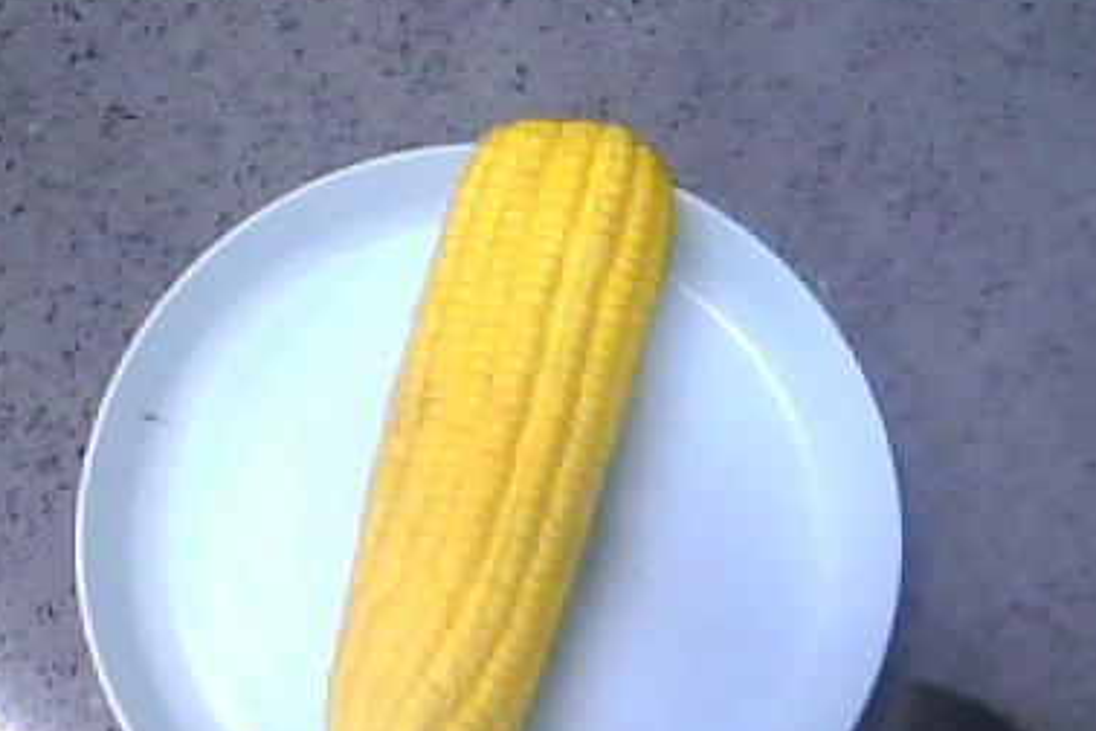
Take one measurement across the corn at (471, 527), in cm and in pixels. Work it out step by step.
Actual size: about 4.7 cm
Edges: (368, 496), (579, 560)
Apparent size = sqrt((579 - 368)^2 + (560 - 496)^2) = 220 px
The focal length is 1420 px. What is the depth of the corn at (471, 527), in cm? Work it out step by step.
Distance from the camera = focal length * actual size / apparent size = 1420 * 4.7 / 220 = 30.3 cm
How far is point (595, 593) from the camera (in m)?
0.33
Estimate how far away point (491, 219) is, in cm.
30.8
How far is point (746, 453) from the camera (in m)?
0.34
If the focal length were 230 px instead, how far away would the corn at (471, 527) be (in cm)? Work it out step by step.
Distance from the camera = focal length * actual size / apparent size = 230 * 4.7 / 220 = 4.9 cm
